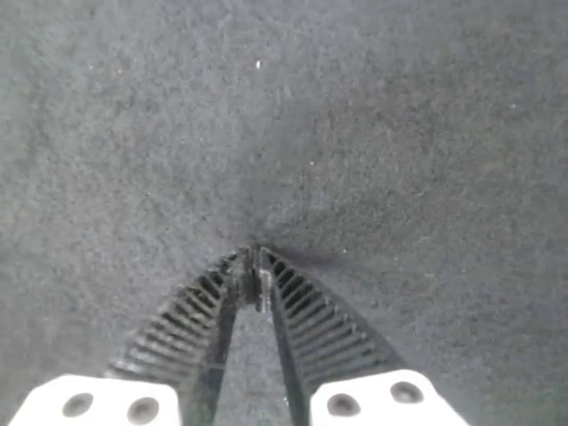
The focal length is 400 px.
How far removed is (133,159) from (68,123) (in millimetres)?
22

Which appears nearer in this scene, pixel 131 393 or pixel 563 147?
pixel 131 393

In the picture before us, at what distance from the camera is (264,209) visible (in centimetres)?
12.0

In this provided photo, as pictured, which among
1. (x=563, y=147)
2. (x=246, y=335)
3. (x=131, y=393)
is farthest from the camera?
(x=246, y=335)

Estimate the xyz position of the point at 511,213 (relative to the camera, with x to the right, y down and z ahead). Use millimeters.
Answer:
(65, 2, 114)

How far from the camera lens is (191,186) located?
0.397 feet

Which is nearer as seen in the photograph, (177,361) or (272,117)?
(177,361)

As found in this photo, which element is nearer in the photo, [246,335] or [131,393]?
[131,393]

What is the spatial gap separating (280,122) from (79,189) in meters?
0.065

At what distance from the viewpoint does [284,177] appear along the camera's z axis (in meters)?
0.118

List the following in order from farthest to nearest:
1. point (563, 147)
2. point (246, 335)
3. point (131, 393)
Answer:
point (246, 335)
point (563, 147)
point (131, 393)

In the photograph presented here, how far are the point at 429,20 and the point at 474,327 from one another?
8.9 cm

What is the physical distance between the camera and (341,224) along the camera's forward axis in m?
0.119

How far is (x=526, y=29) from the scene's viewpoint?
103 mm

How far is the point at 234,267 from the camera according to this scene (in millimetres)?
110

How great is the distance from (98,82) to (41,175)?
1.35 inches

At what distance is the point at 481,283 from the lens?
11.9cm

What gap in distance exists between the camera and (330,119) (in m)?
0.113

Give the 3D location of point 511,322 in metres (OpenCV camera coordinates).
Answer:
(0.070, 0.035, 0.121)

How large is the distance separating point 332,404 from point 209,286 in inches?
1.81

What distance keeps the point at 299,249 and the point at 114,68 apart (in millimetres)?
75

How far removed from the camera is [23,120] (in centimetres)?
12.1

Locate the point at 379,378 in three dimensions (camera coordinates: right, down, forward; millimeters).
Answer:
(19, 32, 77)
